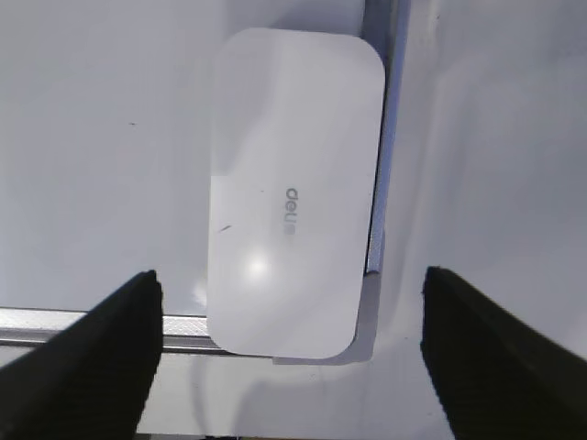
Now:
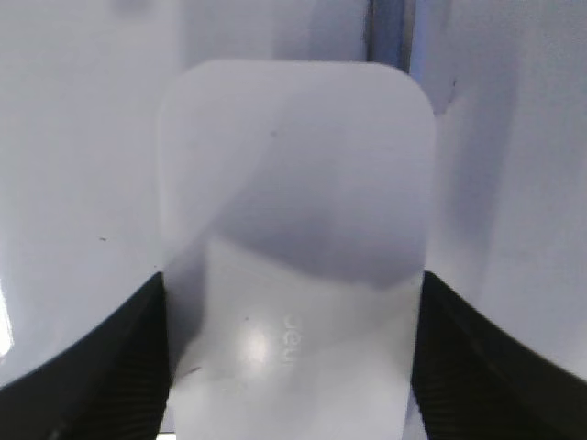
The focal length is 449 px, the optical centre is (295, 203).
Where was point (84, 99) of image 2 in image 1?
out of view
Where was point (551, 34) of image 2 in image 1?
out of view
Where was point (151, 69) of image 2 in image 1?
out of view
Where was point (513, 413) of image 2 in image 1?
on the gripper
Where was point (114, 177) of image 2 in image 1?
[146, 69]
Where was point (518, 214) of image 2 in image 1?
[492, 138]
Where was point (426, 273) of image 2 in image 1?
on the gripper
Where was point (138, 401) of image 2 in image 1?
on the gripper
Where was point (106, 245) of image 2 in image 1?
[133, 132]
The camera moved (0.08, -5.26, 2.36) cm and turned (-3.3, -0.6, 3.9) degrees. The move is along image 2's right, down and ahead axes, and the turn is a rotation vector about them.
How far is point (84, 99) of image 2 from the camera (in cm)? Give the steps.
Same point in image 1: out of view, so can't triangulate
Estimated depth ~ 15.1 cm
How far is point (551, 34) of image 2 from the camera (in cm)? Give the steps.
Same point in image 1: out of view, so can't triangulate
Estimated depth ~ 15.7 cm
